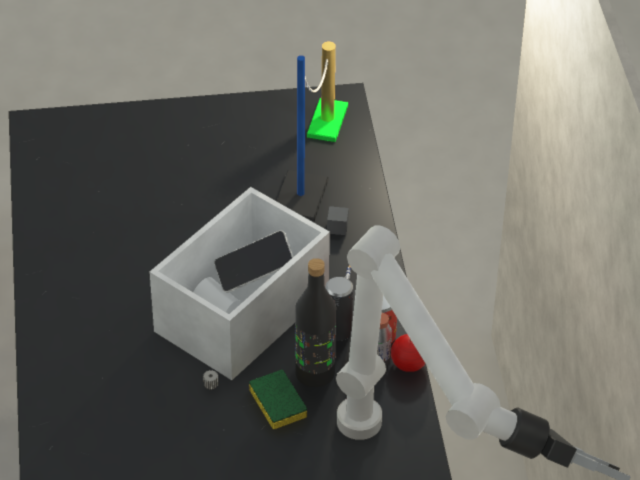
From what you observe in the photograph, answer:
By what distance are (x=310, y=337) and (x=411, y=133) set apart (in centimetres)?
203.7

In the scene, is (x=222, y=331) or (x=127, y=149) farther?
(x=127, y=149)

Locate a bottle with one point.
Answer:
(315, 330)

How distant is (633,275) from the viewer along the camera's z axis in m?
3.597

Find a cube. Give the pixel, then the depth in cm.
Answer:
[337, 220], 403.2 cm

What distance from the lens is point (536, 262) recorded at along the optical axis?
14.573ft

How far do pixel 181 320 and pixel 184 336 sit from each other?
0.043 metres

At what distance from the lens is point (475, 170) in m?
5.522

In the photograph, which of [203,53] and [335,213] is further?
[203,53]

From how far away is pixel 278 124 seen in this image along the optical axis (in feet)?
14.094

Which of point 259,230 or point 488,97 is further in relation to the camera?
point 488,97

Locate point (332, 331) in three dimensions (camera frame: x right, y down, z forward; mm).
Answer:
(23, 171, 3681)

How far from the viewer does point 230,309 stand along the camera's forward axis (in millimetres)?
3838

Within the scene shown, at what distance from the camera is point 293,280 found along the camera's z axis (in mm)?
3796

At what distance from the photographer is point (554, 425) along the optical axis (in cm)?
440.1

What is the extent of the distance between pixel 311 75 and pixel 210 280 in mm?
2026

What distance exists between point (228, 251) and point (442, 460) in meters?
0.633

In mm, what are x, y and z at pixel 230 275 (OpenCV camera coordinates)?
(-175, 69, 3849)

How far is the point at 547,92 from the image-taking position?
4.177 metres
